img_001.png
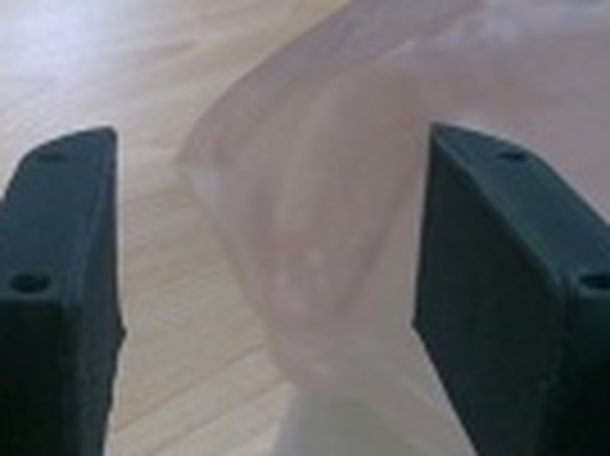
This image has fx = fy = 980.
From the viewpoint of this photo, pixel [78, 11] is 42 centimetres away.
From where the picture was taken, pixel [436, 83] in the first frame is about 16 centimetres away.
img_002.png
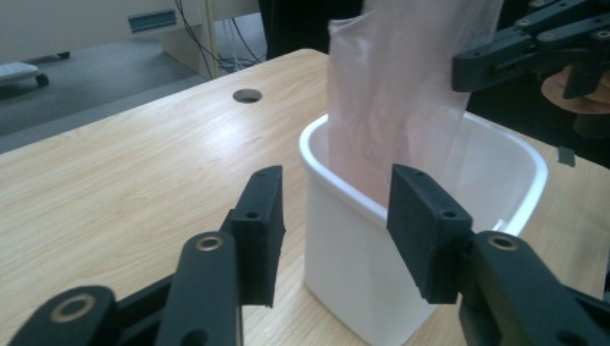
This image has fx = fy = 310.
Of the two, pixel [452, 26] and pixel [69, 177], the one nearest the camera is pixel [452, 26].
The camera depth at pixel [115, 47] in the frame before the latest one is 41 centimetres.
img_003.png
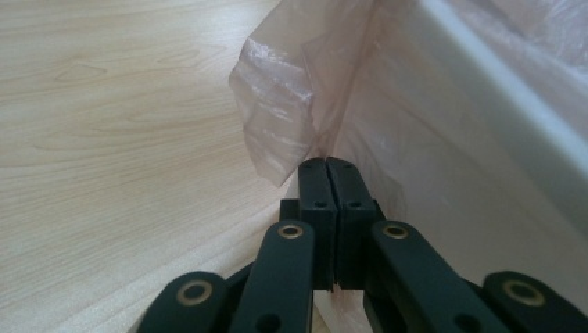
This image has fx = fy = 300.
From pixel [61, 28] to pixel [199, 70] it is 11 centimetres.
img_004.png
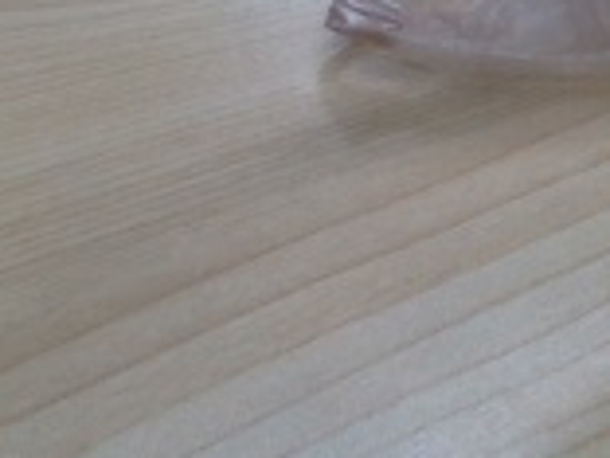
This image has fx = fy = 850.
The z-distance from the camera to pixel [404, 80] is 20 centimetres.
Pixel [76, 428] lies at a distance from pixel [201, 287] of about 4 centimetres.
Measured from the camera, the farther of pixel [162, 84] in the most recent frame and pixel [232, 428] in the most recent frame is pixel [162, 84] in the most recent frame.
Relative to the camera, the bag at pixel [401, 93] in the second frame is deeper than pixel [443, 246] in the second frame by 10 centimetres.
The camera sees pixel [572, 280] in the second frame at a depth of 31 centimetres.
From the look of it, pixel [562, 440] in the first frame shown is 8 centimetres from the camera.
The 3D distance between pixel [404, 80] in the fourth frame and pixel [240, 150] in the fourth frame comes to 4 centimetres.
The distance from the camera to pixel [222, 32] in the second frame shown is 181 centimetres.
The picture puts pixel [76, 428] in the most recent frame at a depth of 14 centimetres.
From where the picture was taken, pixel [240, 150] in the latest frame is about 18 centimetres away.
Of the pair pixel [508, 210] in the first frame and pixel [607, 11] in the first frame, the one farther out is pixel [607, 11] in the first frame.
